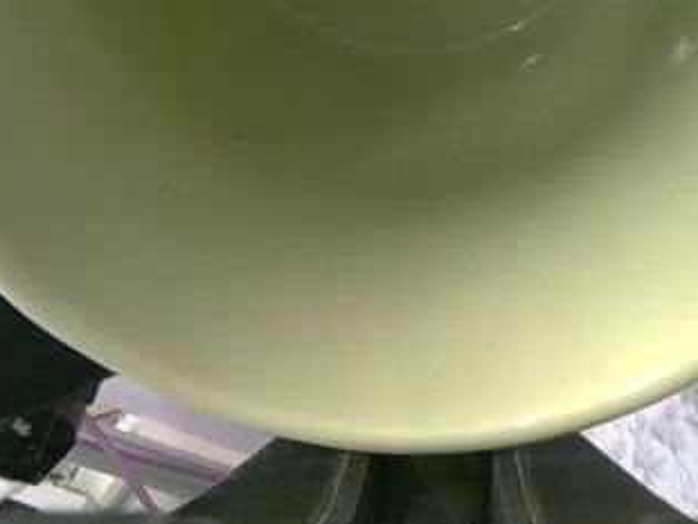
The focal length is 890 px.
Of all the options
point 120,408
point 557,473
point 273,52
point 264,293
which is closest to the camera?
point 557,473

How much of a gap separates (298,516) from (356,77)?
8.7 cm

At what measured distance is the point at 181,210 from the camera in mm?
114

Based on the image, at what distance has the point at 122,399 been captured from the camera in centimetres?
78.1

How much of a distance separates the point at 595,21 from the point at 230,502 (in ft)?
0.296

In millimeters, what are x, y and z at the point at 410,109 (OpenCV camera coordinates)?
(10, -25, 144)

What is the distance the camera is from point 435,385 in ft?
0.319

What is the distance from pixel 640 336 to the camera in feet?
0.297

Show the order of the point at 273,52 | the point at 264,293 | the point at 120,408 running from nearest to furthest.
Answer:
the point at 264,293 → the point at 273,52 → the point at 120,408

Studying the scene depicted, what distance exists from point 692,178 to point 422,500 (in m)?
0.051

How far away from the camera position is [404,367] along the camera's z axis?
10.0 centimetres

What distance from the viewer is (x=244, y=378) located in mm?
98

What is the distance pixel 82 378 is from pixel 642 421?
16.81 inches

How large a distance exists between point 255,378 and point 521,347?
2.9cm

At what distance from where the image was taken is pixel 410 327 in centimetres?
10.6

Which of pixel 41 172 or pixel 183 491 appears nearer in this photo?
pixel 41 172

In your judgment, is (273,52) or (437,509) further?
(273,52)

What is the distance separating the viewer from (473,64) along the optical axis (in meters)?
0.146

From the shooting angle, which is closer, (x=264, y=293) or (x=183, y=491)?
(x=264, y=293)

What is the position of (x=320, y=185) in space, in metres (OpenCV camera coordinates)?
(-0.004, -0.011, 0.129)

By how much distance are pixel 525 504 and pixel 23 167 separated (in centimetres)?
6.3

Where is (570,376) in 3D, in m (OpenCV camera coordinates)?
(0.023, 0.012, 0.091)

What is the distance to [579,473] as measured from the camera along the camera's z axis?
87mm
